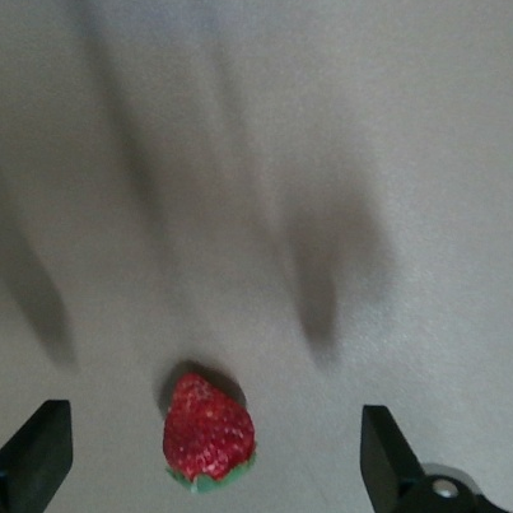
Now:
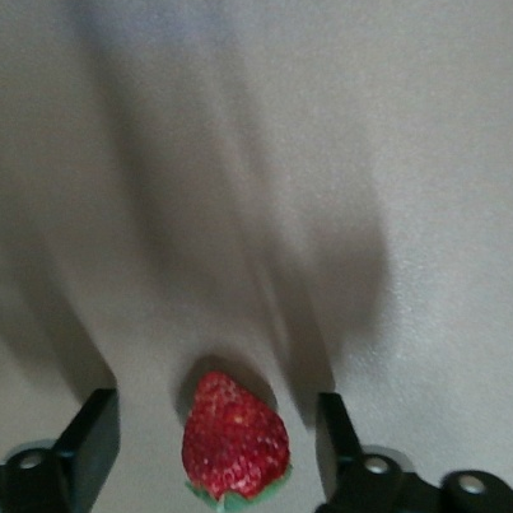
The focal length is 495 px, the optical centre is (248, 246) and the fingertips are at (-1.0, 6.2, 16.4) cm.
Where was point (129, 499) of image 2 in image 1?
[118, 485]
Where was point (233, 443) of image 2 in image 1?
[204, 433]
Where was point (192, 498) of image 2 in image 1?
[171, 481]
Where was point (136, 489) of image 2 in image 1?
[124, 476]
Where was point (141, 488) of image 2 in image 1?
[129, 474]
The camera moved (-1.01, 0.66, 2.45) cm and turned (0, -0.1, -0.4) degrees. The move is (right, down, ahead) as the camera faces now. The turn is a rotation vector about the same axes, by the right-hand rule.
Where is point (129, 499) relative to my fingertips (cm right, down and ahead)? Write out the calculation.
Same point in image 1: (118, 485)
Lens distortion: small
Without the rotation = (118, 485) rotated by (0, 0.1, 0.4) degrees = (117, 484)
Disparity in y = 484 − 499 = -15 px
Pixels from centre = 484 − 246 = 238 px
Depth = (focal length × move down − pixels from centre × move ahead) / disparity = (495 × 0.66 − 238 × 2.45) / (-15) = (326.7 − 583.1) / (-15) = -256.4 / (-15) = 17.1 cm
Right of the camera = (x − centre x) × depth / focal length = (129 − 248) × 17.1 / 495 = -4.1 cm
Down from the camera = (y − centre y) × depth / focal length = (499 − 246) × 17.1 / 495 = 8.7 cm
From the fingertips = (right, down, depth) − fingertips = (-4.1, 8.7, 17.1) − (-1.0, 6.2, 16.4) = (-3.1, 2.5, 0.7) cm
If I closed now, would that point be between the fingertips? no
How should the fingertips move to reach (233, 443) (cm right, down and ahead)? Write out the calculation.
Same point in image 1: (204, 433)
Lens distortion: small
Without the rotation = (204, 433) rotated by (0, 0.1, 0.4) degrees = (204, 433)
Disparity in x = 204 − 233 = -29 px
Pixels from centre = 204 − 248 = -44 px
Depth = (focal length × move right − pixels from centre × move ahead) / disparity = (495 × (-1.01) − (-44) × 2.45) / (-29) = (-499.95 − (-107.8)) / (-29) = -392.15 / (-29) = 13.5 cm
Right of the camera = (x − centre x) × depth / focal length = (233 − 248) × 13.5 / 495 = -0.4 cm
Down from the camera = (y − centre y) × depth / focal length = (443 − 246) × 13.5 / 495 = 5.4 cm
From the fingertips = (right, down, depth) − fingertips = (-0.4, 5.4, 13.5) − (-1.0, 6.2, 16.4) = (0.6, -0.8, -2.9) cm
If I closed now, would that point be between the fingertips? maybe
